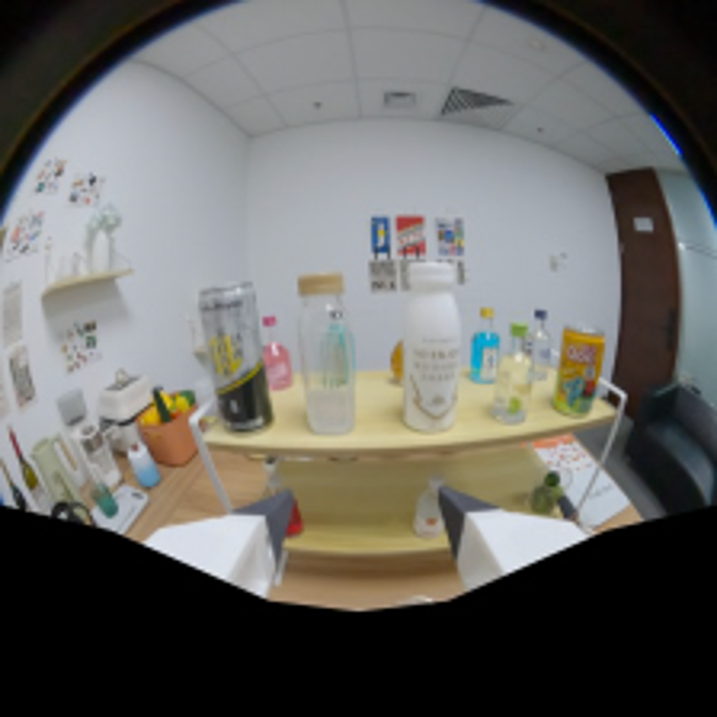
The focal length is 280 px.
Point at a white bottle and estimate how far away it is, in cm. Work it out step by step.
Pixel: (430, 347)
Opposite edges: (404, 345), (459, 345)
Size in the image = 459 − 404 = 55 px
Actual size ≈ 4.6 cm
Distance = focal length × actual size ÷ size in the image = 280 × 4.6 ÷ 55 = 23.4 cm
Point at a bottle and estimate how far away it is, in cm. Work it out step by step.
Pixel: (430, 369)
Opposite edges: (404, 347), (459, 347)
Size in the image = 459 − 404 = 55 px
Actual size ≈ 4.6 cm
Distance = focal length × actual size ÷ size in the image = 280 × 4.6 ÷ 55 = 23.4 cm
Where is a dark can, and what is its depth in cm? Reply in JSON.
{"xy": [235, 360], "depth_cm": 23.1}
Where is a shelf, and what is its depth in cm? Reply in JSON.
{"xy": [401, 436], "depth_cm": 24.5}
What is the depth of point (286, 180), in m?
1.784
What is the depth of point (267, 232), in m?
1.911
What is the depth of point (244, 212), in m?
1.851
